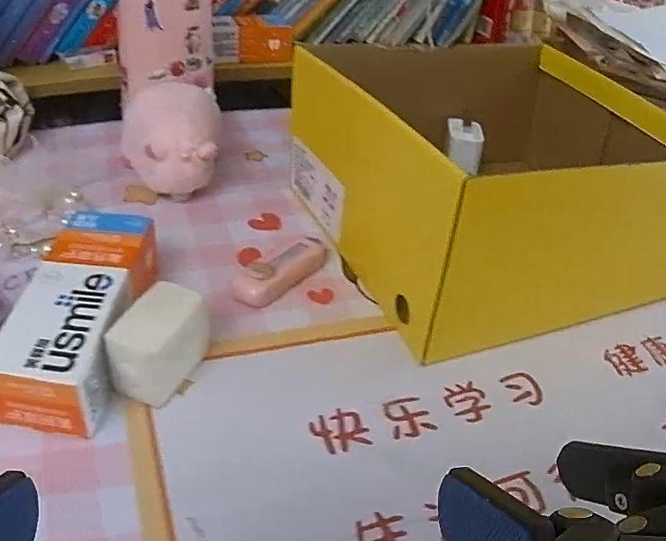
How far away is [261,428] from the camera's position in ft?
1.026

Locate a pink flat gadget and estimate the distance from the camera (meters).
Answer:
(278, 272), 0.397 meters

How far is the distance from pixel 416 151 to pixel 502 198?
5.1 cm

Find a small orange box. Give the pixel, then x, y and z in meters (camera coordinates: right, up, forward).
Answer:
(106,248), at (-0.130, 0.014, 0.356)

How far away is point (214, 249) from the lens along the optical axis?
436 mm

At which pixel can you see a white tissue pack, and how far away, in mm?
[157,353], 297 mm

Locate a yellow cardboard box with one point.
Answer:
[566,236]

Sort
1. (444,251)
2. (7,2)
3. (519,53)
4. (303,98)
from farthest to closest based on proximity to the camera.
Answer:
(7,2) > (519,53) > (303,98) > (444,251)

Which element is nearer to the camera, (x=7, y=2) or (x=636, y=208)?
(x=636, y=208)

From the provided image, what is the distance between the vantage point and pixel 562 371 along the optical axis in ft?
1.223

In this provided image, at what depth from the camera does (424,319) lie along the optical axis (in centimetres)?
34.9

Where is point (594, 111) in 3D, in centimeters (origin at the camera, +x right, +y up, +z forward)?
(22.0, 13.4, 49.6)

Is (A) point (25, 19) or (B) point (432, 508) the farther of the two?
(A) point (25, 19)

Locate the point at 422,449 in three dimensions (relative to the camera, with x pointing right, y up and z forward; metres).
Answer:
(0.047, -0.089, 0.313)

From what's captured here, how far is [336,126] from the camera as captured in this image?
0.413 metres

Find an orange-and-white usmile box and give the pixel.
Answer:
[58, 343]

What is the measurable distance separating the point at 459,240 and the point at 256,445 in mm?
141

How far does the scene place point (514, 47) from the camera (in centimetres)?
52.5

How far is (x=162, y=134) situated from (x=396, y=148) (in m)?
0.195

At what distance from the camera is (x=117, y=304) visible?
32.2 cm

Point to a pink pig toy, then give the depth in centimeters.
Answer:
[172, 143], 45.3 centimeters

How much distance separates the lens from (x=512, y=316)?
36.8cm

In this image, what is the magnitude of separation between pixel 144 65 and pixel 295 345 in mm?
304
